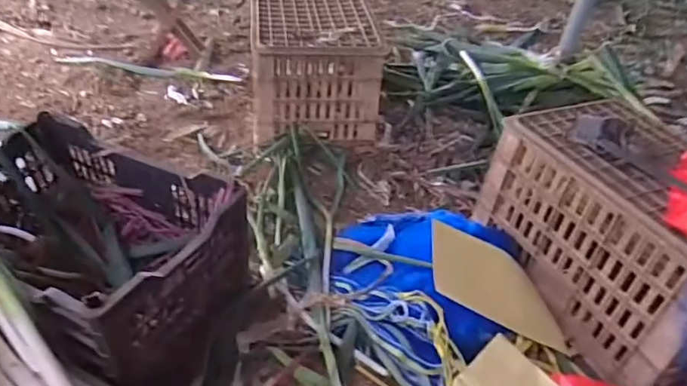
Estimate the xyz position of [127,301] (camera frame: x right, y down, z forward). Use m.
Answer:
(-0.293, 0.148, 0.709)

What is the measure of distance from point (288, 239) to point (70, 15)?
1523 millimetres

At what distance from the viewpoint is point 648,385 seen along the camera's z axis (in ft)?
2.907

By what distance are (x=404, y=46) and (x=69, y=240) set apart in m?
1.417

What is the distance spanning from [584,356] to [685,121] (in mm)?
1138

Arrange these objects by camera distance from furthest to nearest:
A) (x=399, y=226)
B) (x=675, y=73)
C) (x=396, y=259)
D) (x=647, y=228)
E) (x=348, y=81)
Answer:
(x=675, y=73) → (x=348, y=81) → (x=399, y=226) → (x=396, y=259) → (x=647, y=228)

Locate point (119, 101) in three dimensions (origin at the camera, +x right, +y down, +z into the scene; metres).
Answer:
(-0.662, -0.271, 1.560)

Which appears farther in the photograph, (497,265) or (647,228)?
(497,265)

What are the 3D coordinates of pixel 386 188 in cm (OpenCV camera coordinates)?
(10.7, -1.2, 133.3)

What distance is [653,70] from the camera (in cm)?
210.8

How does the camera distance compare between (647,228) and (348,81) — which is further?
(348,81)

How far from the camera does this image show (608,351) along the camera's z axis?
0.946m

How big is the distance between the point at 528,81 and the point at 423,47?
46.9 centimetres

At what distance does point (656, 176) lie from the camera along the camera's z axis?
0.915 metres

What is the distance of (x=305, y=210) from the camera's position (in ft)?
4.027

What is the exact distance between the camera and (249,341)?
0.934 m

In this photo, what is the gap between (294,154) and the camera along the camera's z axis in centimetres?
135.7

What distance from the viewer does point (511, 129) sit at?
3.423 ft

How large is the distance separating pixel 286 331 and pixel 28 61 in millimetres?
1390

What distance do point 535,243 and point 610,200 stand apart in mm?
203

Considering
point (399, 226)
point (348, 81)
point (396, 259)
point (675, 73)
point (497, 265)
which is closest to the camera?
point (497, 265)

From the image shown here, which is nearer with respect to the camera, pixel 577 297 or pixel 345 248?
pixel 577 297

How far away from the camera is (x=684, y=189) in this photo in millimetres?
885
